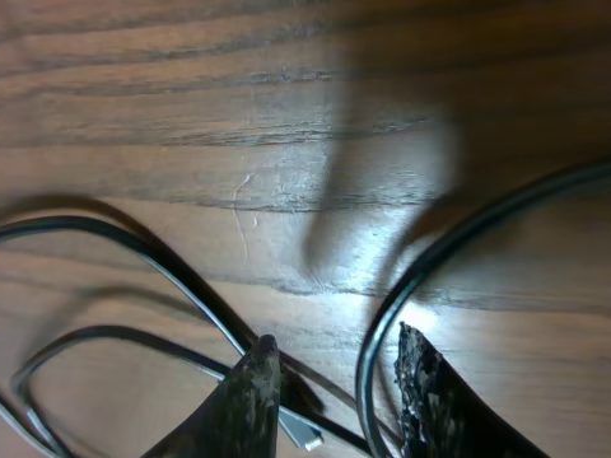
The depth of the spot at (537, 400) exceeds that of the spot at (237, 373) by 41 millimetres.
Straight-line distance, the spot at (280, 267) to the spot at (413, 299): 36 millimetres.
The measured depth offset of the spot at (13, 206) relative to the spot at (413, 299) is 22 millimetres.
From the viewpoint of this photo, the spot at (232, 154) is 97 millimetres away.
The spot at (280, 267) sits 114 millimetres from the camera.
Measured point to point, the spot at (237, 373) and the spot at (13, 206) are 98 millimetres apart.
